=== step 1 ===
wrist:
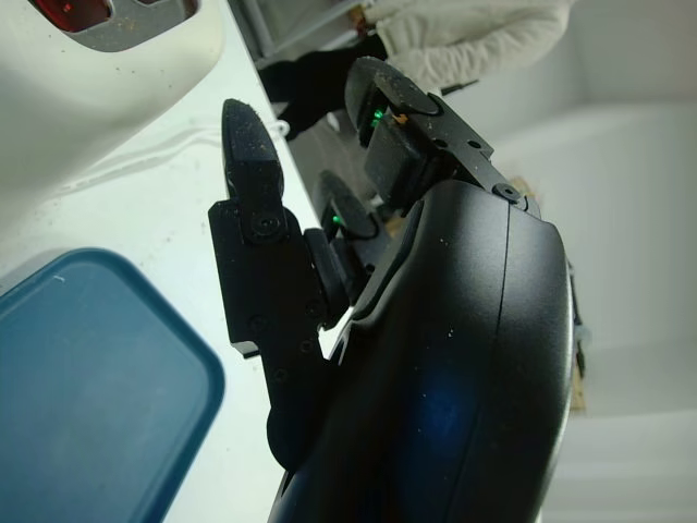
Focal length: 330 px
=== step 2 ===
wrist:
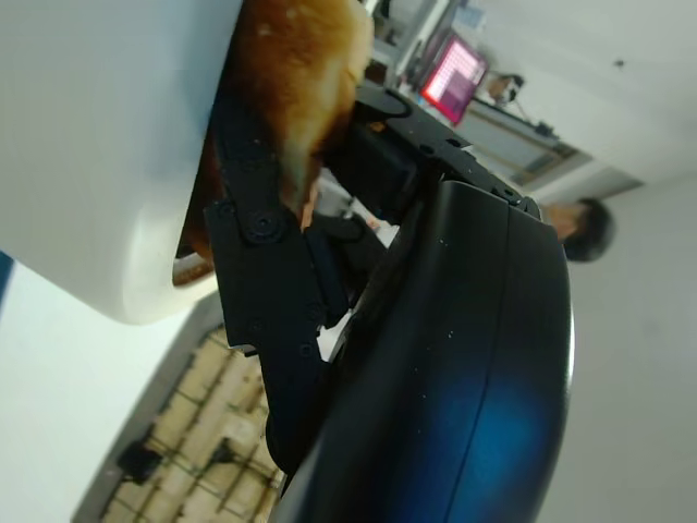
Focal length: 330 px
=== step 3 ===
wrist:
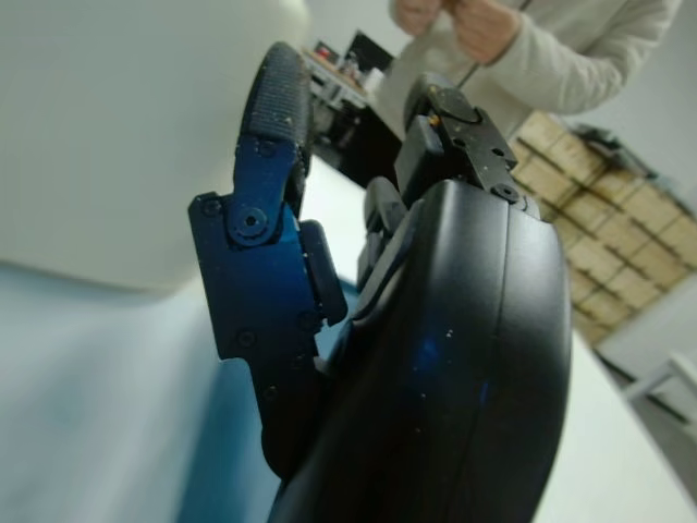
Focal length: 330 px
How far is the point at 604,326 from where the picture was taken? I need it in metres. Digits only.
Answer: 3.14
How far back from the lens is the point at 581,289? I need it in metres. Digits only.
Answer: 3.09
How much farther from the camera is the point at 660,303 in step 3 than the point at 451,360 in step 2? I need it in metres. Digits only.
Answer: 2.88
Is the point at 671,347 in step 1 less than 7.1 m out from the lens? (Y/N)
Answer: Y
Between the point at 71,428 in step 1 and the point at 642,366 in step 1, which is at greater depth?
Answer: point at 642,366 in step 1
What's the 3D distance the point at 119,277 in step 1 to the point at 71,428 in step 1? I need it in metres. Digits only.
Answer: 0.10
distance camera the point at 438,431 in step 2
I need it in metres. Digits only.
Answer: 0.05
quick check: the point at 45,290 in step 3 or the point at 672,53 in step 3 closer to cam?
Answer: point at 45,290 in step 3
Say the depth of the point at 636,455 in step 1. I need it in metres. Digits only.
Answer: 3.12
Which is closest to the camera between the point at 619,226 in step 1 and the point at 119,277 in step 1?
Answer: point at 119,277 in step 1
